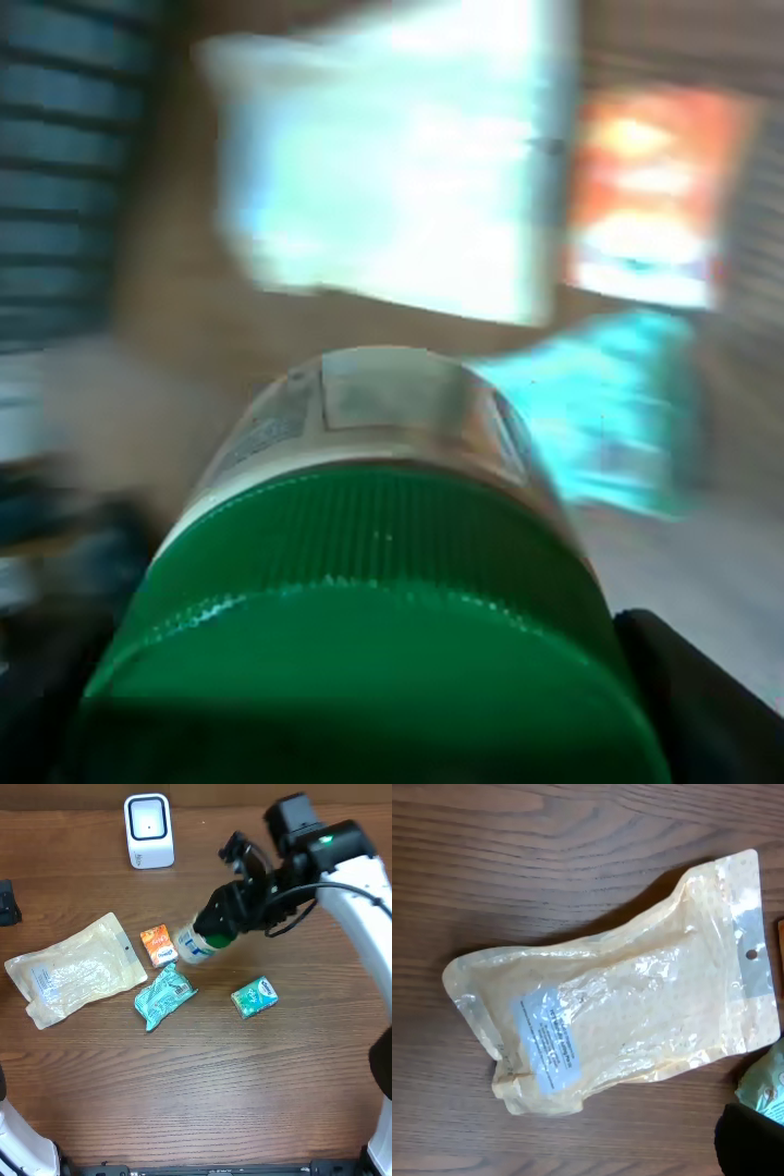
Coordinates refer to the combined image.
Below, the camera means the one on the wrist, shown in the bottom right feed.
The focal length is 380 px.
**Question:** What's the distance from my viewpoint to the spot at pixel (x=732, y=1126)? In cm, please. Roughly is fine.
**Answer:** 9

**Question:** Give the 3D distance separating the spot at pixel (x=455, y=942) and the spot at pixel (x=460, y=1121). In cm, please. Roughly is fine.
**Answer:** 15

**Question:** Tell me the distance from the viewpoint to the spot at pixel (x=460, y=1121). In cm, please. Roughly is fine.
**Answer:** 30

